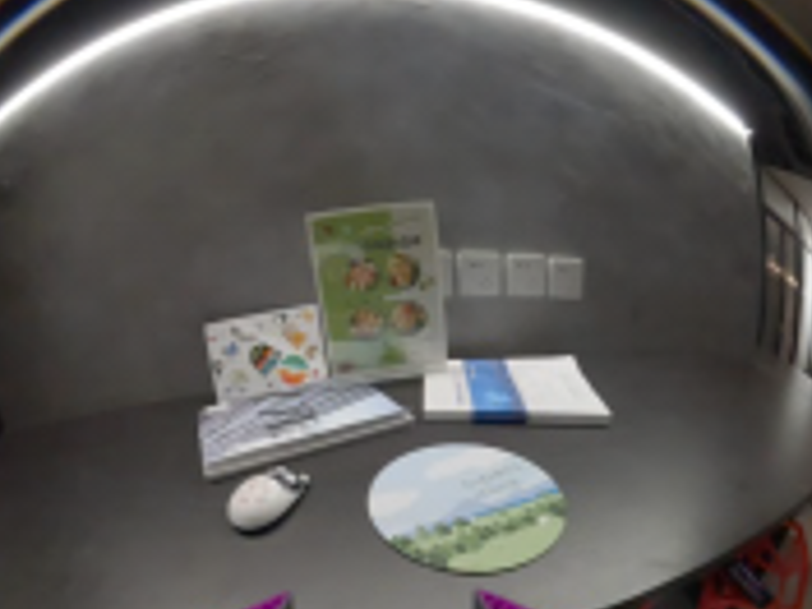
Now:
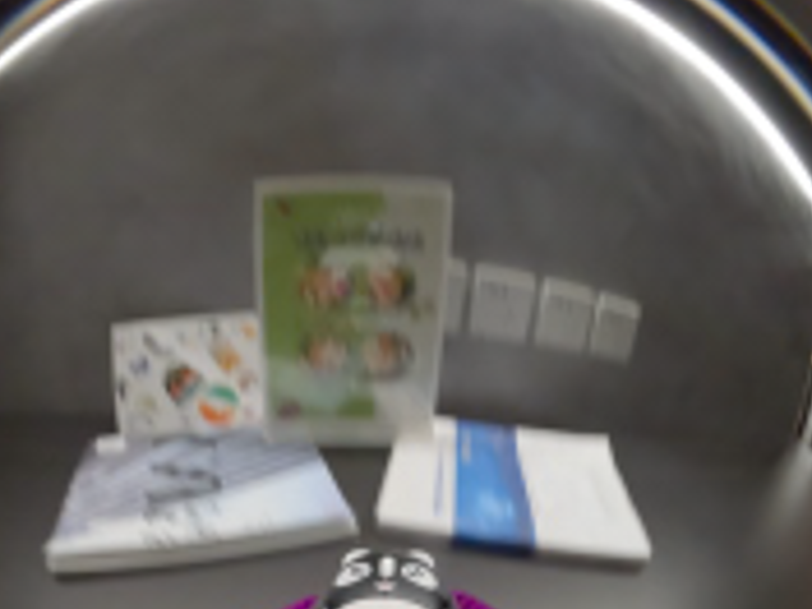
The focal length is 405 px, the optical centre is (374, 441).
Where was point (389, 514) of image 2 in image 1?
[431, 407]
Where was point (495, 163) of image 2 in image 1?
[459, 176]
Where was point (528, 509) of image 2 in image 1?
[520, 397]
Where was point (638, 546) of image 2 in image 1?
[601, 411]
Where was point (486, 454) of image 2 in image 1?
[487, 373]
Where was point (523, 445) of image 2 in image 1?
[512, 366]
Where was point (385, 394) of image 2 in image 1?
[411, 345]
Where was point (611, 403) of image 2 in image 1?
[576, 333]
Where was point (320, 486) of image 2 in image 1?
[381, 402]
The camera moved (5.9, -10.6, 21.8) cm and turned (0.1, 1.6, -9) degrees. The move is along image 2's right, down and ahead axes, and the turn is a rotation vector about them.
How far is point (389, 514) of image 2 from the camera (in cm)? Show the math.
Same point in image 1: (431, 407)
Lens distortion: small
Without the rotation = (431, 407) rotated by (-0.1, -1.6, 9) degrees = (424, 416)
Parallax in y = 416 - 514 = -98 px
Pixels from centre = 416 - 441 = -25 px
Depth = (focal length * move down - pixels from centre * move ahead) / parallax = (405 * (-10.6) - (-25) * 21.8) / (-98) = (-4293 - (-545)) / (-98) = -3748 / (-98) = 38.2 cm
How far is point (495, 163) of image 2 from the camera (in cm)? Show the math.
Same point in image 1: (459, 176)
Lens distortion: too large to triangulate
Depth ~ 42.0 cm
